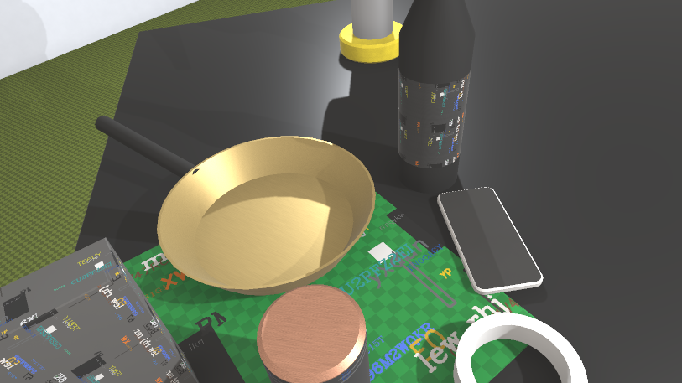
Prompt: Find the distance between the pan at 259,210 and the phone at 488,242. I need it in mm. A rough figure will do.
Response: 268 mm or so.

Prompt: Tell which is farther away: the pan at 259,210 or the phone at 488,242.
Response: The pan, by depth.

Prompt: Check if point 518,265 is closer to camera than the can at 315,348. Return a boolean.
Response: False

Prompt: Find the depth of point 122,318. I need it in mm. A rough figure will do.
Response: Its depth is about 281 mm.

